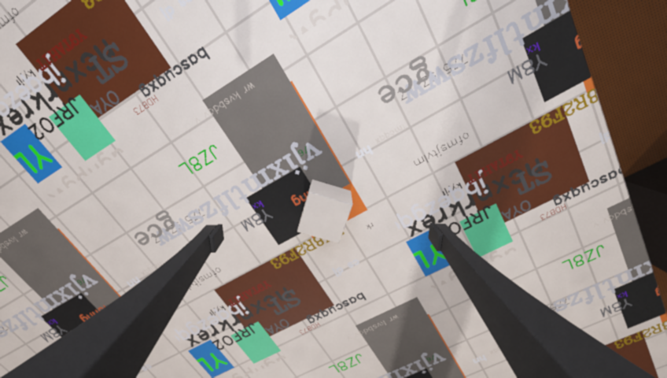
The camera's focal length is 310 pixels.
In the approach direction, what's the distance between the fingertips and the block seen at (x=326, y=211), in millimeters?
24 mm along the approach axis.
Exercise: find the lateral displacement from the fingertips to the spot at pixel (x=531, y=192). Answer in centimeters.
About 13.9 cm to the right.
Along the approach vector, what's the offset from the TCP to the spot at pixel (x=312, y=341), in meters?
0.048 m ahead.
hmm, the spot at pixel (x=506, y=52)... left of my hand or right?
That's right.
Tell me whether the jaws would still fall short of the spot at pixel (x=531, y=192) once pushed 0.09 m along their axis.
Nope.
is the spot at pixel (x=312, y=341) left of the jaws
Yep.
